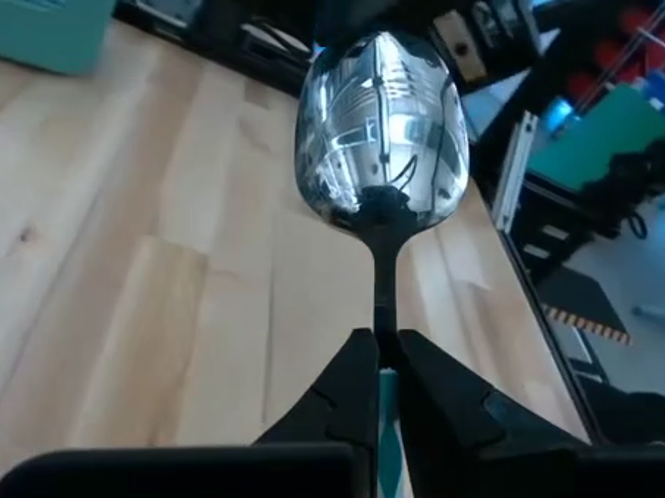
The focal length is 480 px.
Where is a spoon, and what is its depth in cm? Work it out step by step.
Position in the image: (379, 140)
Edge pixels: (300, 188), (464, 188)
Apparent size = 464 - 300 = 164 px
Actual size ~ 4.2 cm
Depth = focal length * actual size / apparent size = 480 * 4.2 / 164 = 12.3 cm
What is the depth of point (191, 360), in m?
0.260
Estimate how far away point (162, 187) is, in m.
0.342
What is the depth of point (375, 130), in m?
0.118
